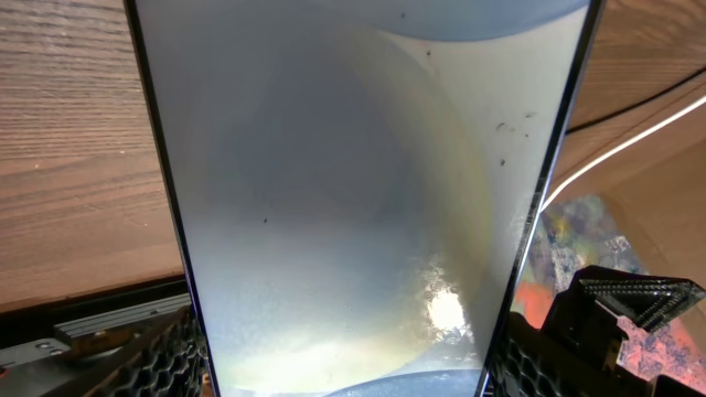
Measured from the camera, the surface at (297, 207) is 0.072 m away.
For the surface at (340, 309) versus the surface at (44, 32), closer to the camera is the surface at (340, 309).
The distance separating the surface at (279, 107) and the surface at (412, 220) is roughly 0.033 m.
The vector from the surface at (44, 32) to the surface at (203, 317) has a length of 0.100 m.
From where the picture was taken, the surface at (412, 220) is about 0.072 m away.
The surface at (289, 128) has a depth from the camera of 0.063 m.
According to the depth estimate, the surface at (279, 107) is 0.061 m from the camera.
